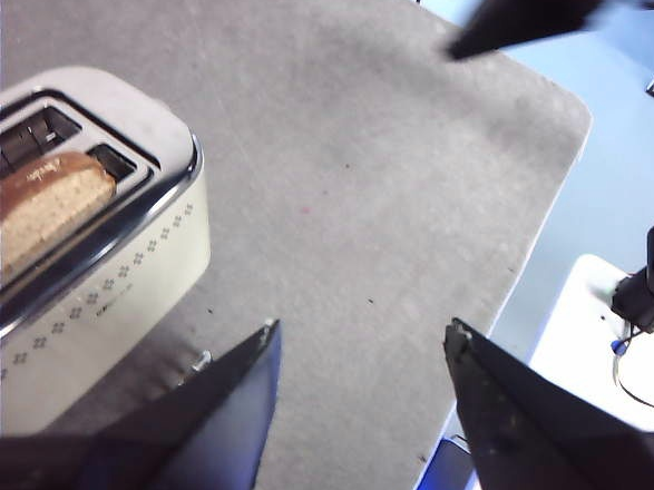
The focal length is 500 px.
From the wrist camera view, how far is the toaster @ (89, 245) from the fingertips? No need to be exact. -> 26 centimetres
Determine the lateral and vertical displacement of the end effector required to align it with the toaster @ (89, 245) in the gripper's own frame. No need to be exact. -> left: 18 centimetres, then down: 5 centimetres
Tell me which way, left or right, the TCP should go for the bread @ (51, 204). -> left
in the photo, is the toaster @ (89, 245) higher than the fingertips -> yes
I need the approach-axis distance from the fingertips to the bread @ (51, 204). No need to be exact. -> 17 centimetres
